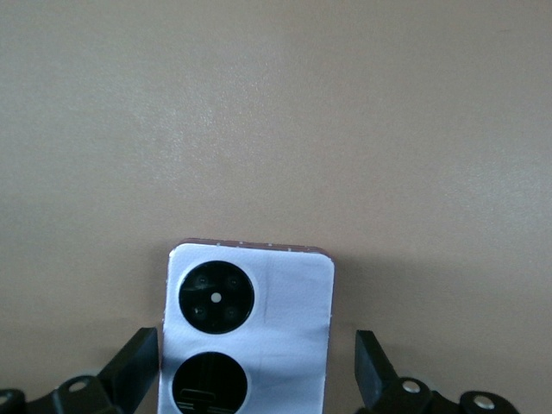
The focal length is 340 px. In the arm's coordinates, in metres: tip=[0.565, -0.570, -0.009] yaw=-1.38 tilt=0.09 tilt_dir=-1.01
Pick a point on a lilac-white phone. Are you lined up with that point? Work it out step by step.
Lilac-white phone: at (251, 331)
Spot straight below the gripper: (257, 337)
Offset right in the picture ~ -0.002 m
Offset up in the picture ~ 0.014 m
Picture right, in the arm's axes = (cos(yaw), sin(yaw)) = (cos(-1.38), sin(-1.38)) = (0.190, -0.982)
Picture up, in the arm's axes = (-sin(yaw), cos(yaw)) = (0.982, 0.190)
Move = offset right * picture right + offset up * picture up = -0.002 * (0.190, -0.982) + 0.014 * (0.982, 0.190) = (0.013, 0.005) m
Goal = tip + move = (0.565, -0.570) + (0.013, 0.005) = (0.578, -0.565) m
Distance to move = sqrt(0.013**2 + 0.005**2) = 0.014 m
Lined up (within 0.02 m)? 0.014 < 0.02, so yes
